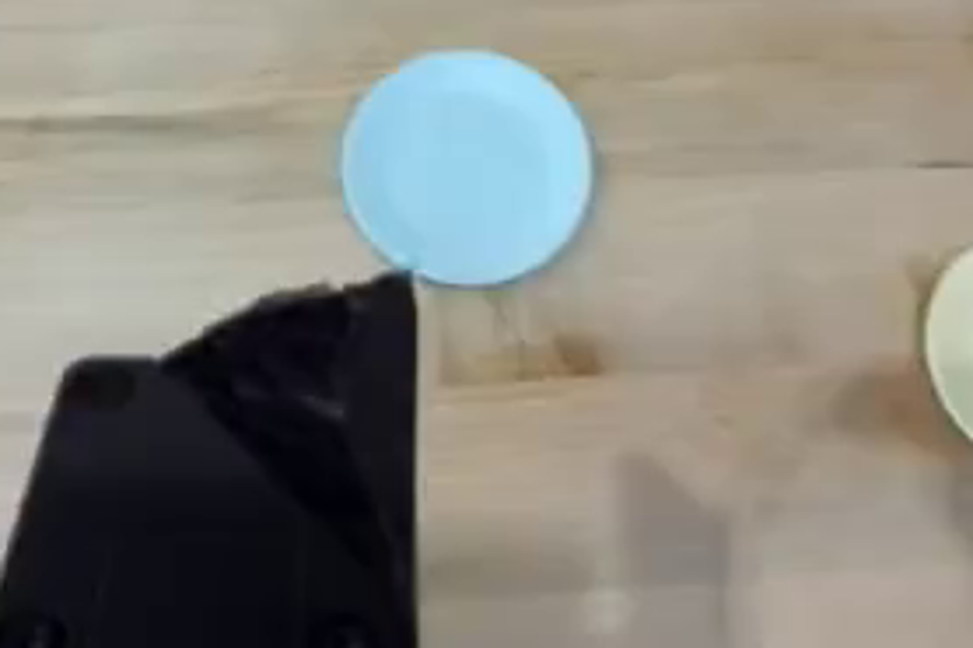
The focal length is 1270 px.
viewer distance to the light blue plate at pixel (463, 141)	0.593 metres
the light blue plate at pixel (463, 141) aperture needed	0.114 metres
